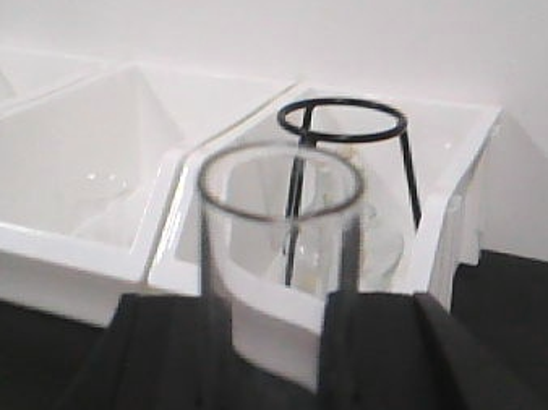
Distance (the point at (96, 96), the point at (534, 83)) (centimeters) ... 33
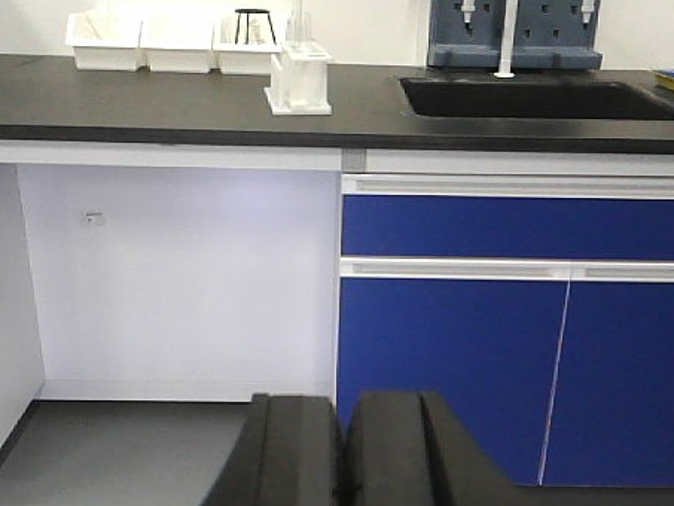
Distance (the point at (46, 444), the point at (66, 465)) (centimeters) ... 9
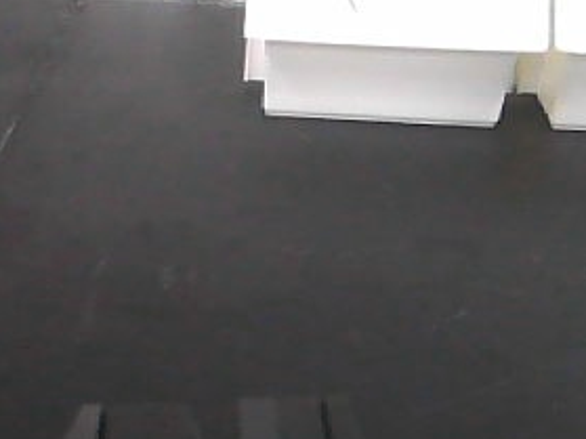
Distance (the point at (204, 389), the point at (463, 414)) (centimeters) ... 9
